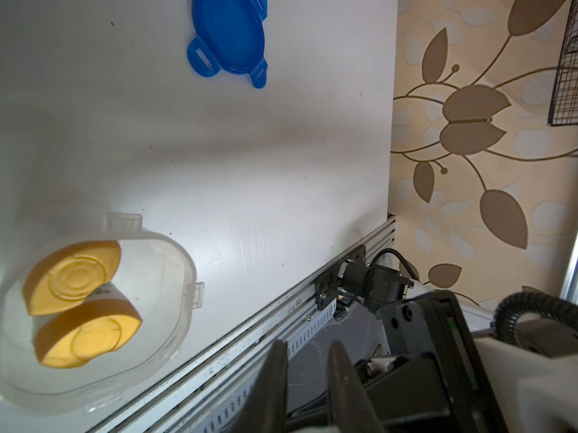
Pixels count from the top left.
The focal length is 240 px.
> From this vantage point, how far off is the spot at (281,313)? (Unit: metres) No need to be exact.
0.41m
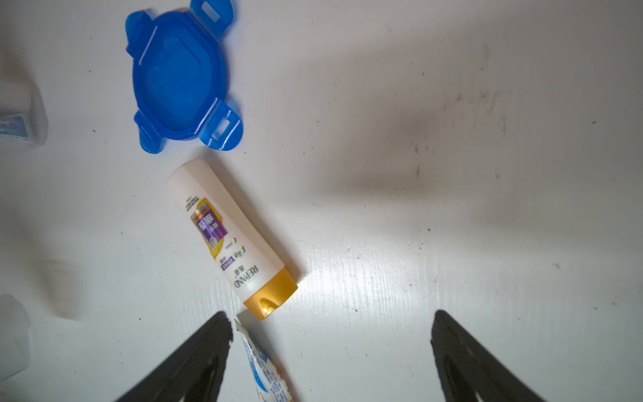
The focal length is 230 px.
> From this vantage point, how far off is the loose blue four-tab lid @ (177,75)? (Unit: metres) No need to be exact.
0.17m
